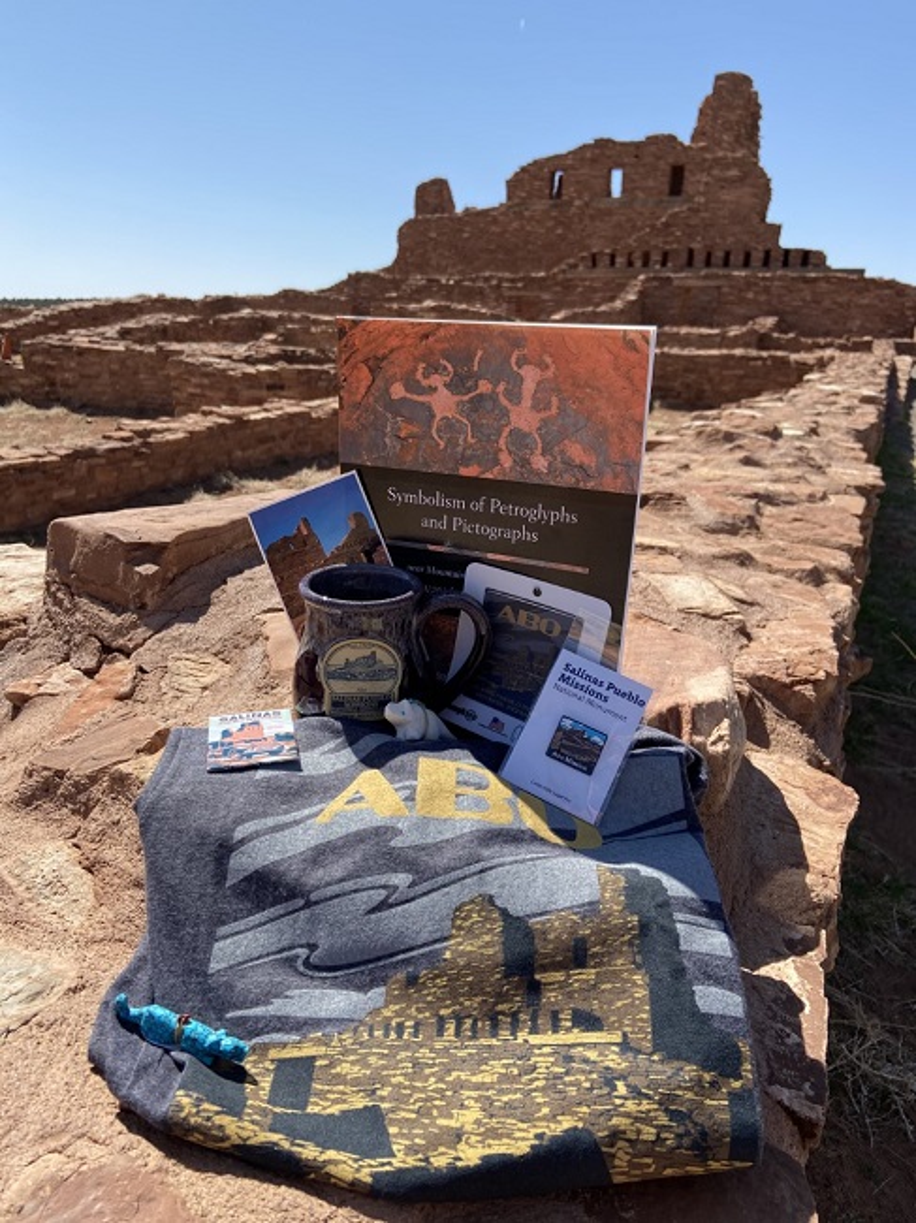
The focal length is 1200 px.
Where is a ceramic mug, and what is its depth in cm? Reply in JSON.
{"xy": [375, 642], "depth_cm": 78.2}
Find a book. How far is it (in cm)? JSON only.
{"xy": [501, 446], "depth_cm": 81.1}
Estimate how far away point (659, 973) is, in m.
0.626
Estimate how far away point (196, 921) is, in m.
0.676
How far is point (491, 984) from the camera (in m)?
0.631
